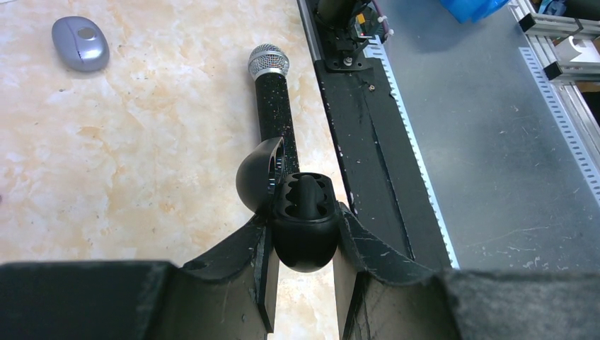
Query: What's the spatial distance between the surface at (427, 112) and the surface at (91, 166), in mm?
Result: 451 millimetres
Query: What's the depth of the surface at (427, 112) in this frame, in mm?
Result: 478 millimetres
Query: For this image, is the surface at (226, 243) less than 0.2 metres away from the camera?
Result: Yes
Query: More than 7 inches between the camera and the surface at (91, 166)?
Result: Yes
